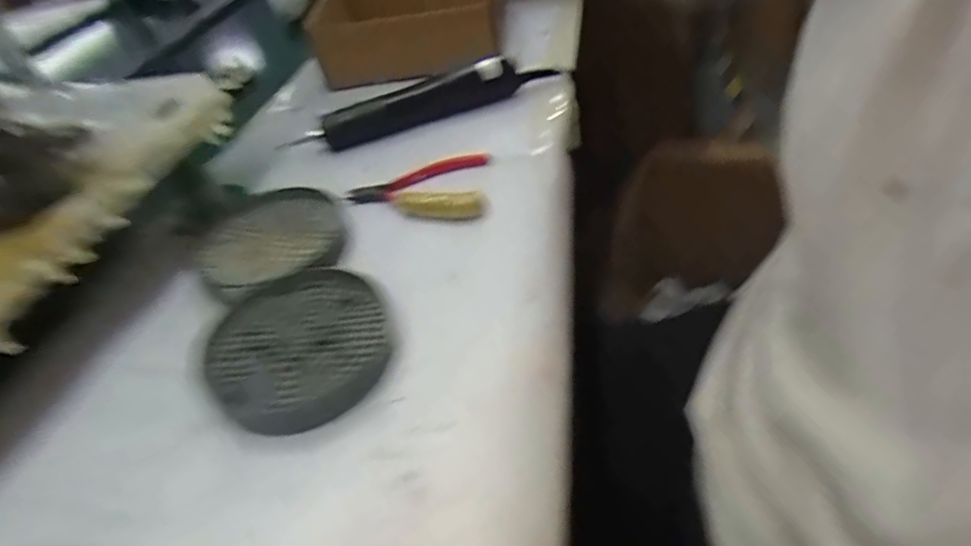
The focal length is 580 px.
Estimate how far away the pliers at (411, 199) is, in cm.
45.8
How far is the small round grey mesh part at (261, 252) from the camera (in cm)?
42.4
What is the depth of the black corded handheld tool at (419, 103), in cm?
54.7
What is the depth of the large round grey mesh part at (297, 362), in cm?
34.8
